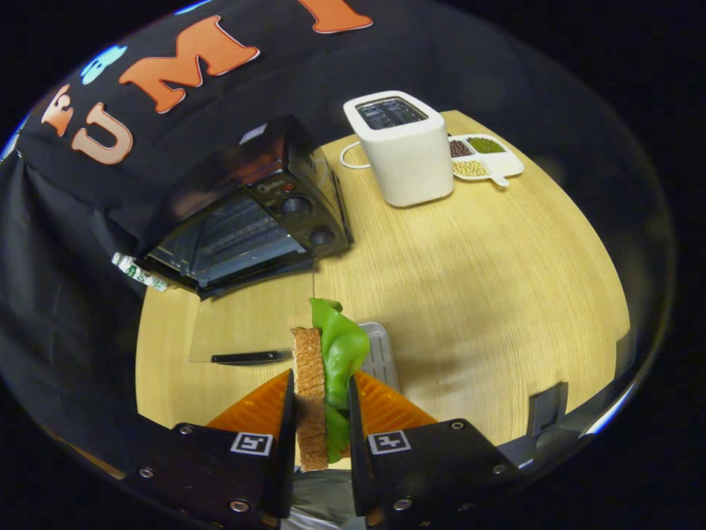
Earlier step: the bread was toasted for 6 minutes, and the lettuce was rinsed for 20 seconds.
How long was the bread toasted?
6 minutes

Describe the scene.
A gripper with orange fingers holds a slice of bread and some green lettuce above a light wooden table. A black toaster oven, a white toaster, a divided dish of beans or grains and a knife are on the table. Dark fabric with large orange letters hangs behind it.

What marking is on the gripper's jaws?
Each jaw has a small black-and-white square marker on it.

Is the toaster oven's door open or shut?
Shut

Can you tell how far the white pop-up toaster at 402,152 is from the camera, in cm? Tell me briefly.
Estimated at 27.5 cm.

